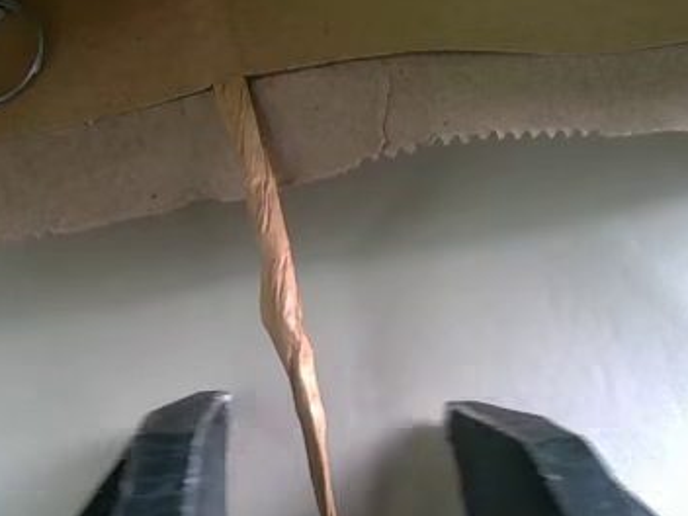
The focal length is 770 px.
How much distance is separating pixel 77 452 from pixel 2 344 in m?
0.02

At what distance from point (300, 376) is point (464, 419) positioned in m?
0.03

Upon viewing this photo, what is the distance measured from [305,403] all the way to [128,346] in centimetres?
3.1

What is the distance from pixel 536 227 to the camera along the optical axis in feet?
0.44

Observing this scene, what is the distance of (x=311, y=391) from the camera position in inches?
4.21

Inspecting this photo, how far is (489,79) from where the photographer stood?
124 millimetres

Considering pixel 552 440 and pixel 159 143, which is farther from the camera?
pixel 159 143

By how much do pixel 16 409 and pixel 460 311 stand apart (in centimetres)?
7.0

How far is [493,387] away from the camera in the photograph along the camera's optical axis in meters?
0.12

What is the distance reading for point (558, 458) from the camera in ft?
0.25

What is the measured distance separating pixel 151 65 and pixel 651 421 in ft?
0.30

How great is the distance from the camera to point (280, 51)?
0.391ft

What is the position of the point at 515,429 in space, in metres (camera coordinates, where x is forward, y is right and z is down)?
(0.084, 0.018, 0.019)

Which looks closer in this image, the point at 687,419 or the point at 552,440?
the point at 552,440

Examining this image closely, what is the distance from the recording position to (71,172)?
0.11 meters

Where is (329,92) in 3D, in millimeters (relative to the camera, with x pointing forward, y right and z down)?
(118, -2, -24)

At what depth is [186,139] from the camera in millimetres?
115

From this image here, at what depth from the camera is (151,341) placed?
0.12 metres

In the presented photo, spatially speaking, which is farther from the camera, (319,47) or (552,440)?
(319,47)

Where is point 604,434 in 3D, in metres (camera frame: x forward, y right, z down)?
(0.118, 0.039, 0.027)

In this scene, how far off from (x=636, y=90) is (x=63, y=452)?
10.4 centimetres
